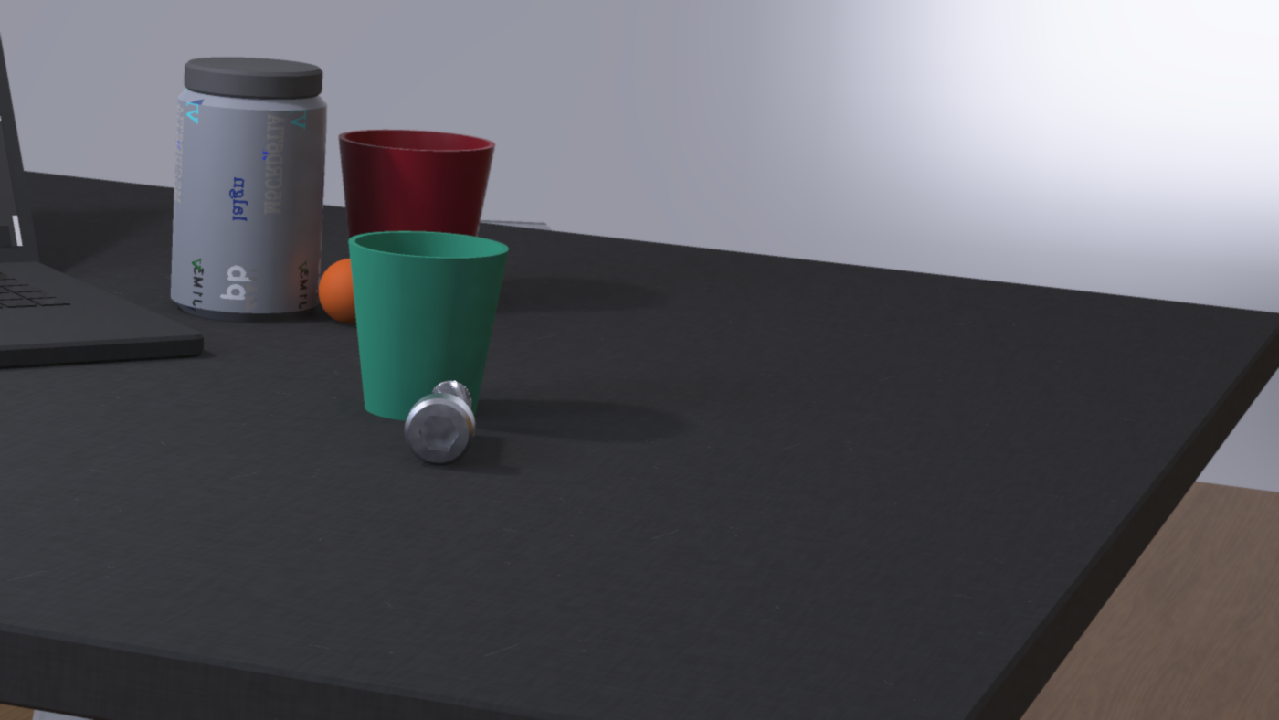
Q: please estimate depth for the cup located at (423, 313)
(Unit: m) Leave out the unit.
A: 1.46
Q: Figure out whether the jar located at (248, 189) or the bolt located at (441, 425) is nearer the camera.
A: bolt
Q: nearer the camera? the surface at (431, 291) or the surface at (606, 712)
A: surface at (606, 712)
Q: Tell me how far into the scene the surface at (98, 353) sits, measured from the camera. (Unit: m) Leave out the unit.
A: 1.56
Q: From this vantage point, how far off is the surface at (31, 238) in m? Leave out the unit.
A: 1.77
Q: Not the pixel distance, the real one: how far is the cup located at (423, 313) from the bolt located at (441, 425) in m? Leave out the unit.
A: 0.09
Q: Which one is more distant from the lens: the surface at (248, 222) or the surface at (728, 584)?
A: surface at (248, 222)
